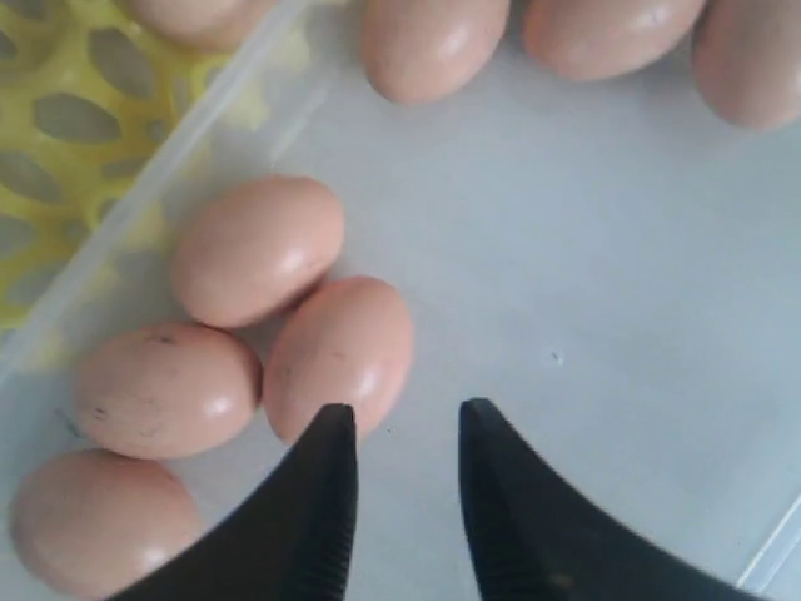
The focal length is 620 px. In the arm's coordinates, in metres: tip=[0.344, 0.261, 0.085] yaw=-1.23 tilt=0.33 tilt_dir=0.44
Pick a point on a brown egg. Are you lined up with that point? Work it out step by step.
Brown egg: at (338, 358)
Where the gripper would land: (406, 382)
Error right in the picture ≈ -0.019 m
Error up in the picture ≈ 0.008 m
Picture right, in the arm's axes = (cos(yaw), sin(yaw)) = (cos(-1.23), sin(-1.23)) = (0.334, -0.942)
Picture up, in the arm's axes = (-sin(yaw), cos(yaw)) = (0.942, 0.334)
Move = error right × picture right + error up × picture up = -0.019 × (0.334, -0.942) + 0.008 × (0.942, 0.334) = (0.001, 0.021) m
Target = tip + move = (0.344, 0.261) + (0.001, 0.021) = (0.345, 0.282) m
Length of the move = √(0.001² + 0.021²) = 0.021 m
Lined up (within 0.02 m)? 0.021 ≥ 0.02, so no
